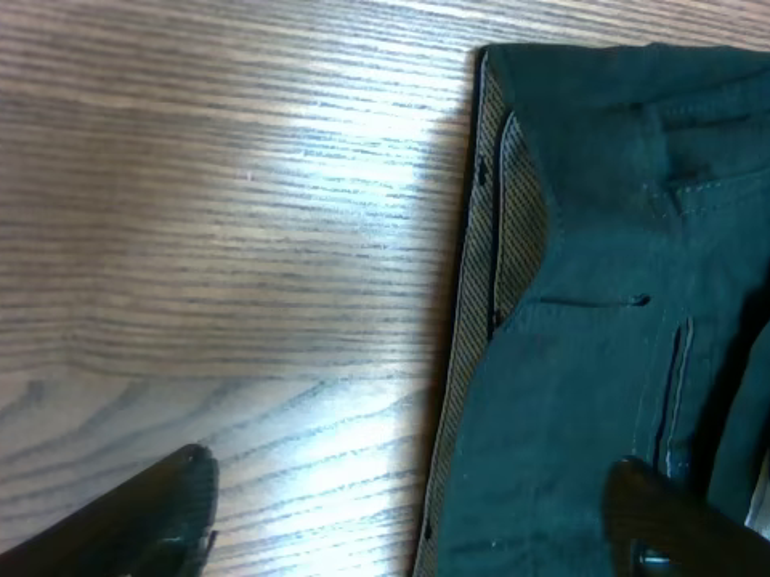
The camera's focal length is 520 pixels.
The along-axis distance from the fingertips to the black cloth @ (727, 159) works out to 3.7 inches.
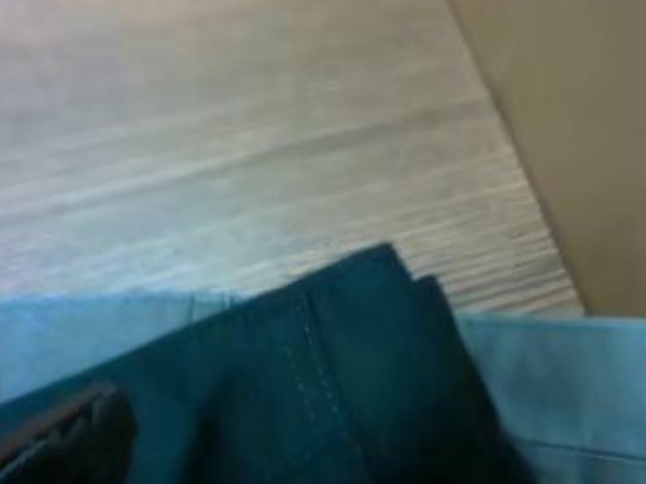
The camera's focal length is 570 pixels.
The along-axis distance from the fingertips to the grey garment @ (580, 374) works out to 2.1 inches.
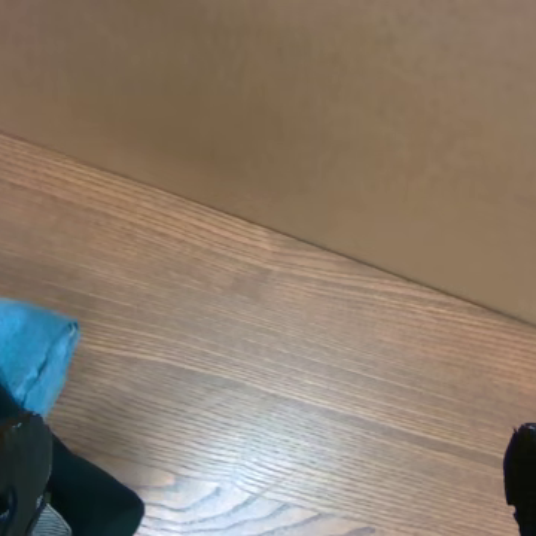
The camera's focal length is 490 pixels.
The along-axis distance from the fingertips to the black cloth @ (99, 506) works out to 5.8 inches.
